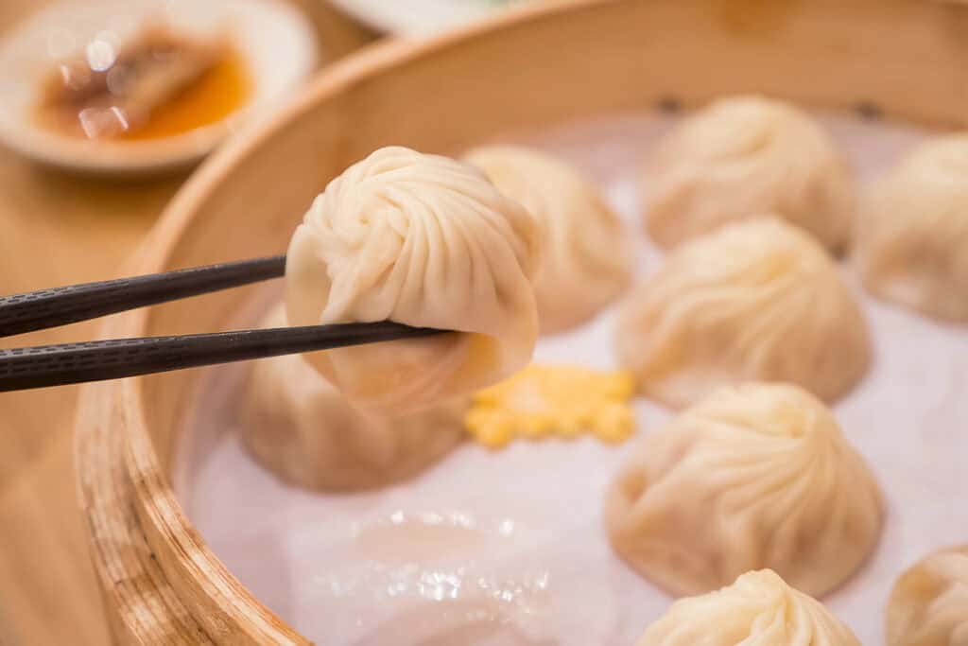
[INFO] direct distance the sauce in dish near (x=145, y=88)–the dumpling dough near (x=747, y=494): 0.244 m
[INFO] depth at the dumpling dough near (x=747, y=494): 0.273 m
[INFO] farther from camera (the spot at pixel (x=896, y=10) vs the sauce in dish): the sauce in dish
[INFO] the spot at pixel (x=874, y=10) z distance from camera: 0.355 m
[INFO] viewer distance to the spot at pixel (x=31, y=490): 0.333 m
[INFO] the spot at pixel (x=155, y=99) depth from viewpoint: 0.437 m
